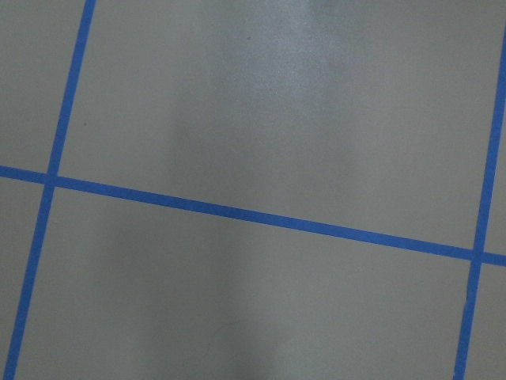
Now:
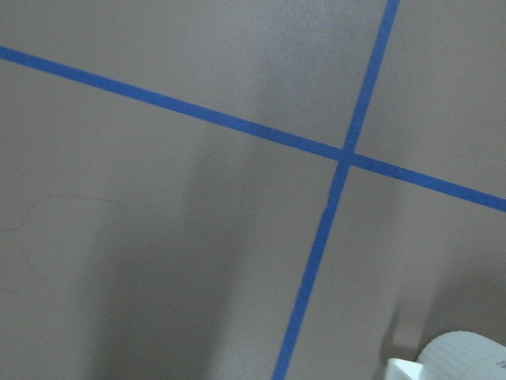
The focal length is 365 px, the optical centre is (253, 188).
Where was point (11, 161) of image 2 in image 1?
[188, 298]
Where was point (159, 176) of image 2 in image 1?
[317, 294]
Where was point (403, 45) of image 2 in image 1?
out of view
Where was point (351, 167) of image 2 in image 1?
[483, 264]
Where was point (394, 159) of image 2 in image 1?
out of view
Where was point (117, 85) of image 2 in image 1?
[269, 219]
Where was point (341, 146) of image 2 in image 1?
[471, 247]
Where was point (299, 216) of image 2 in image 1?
[443, 314]
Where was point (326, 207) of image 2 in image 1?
[466, 302]
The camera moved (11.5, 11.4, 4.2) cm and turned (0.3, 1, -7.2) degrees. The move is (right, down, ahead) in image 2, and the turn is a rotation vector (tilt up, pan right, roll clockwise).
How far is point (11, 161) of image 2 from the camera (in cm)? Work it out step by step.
Same point in image 1: (188, 298)
Lens distortion: small
Corrected for the turn = (188, 298) rotated by (-0.3, -1, 7.2) degrees = (168, 291)
Parallax in x = 168 - 11 = 157 px
Pixels from centre = 168 - 253 = -85 px
Depth = (focal length * move right - pixels from centre * move ahead) / parallax = (365 * 11.5 - (-85) * 4.2) / 157 = (4197.5 - (-357)) / 157 = 4554.5 / 157 = 29.0 cm
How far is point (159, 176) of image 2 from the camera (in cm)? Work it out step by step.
Same point in image 1: (317, 294)
Lens distortion: small
Corrected for the turn = (317, 294) rotated by (-0.3, -1, 7.2) degrees = (297, 303)
Parallax in x = 297 - 159 = 138 px
Pixels from centre = 297 - 253 = 44 px
Depth = (focal length * move right - pixels from centre * move ahead) / parallax = (365 * 11.5 - 44 * 4.2) / 138 = (4197.5 - 184.8) / 138 = 4012.7 / 138 = 29.1 cm
